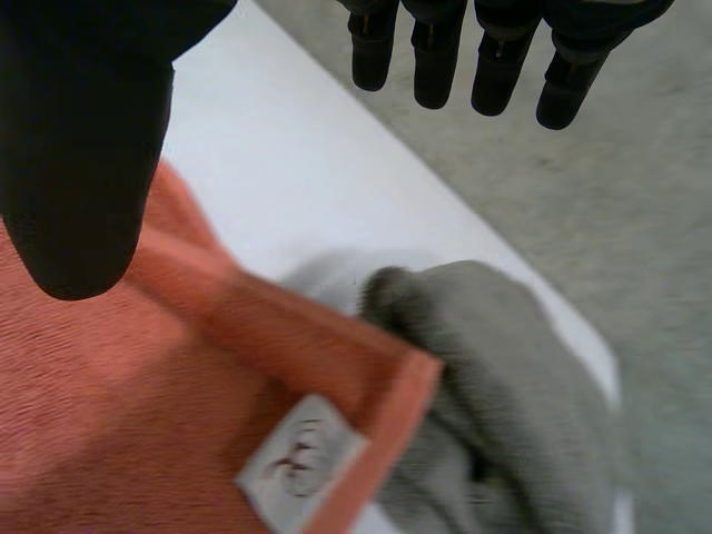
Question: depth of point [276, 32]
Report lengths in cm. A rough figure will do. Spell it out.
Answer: Sixty-two centimetres

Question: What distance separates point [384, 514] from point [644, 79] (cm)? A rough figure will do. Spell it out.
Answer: Fifty-one centimetres

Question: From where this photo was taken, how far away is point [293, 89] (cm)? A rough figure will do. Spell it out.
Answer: Fifty-one centimetres

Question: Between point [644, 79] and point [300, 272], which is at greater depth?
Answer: Point [644, 79]

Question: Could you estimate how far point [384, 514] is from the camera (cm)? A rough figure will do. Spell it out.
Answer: Twenty-one centimetres

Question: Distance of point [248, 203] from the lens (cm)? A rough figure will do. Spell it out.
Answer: Thirty-one centimetres

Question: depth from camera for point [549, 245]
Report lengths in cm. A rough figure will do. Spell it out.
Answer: Fifty-seven centimetres

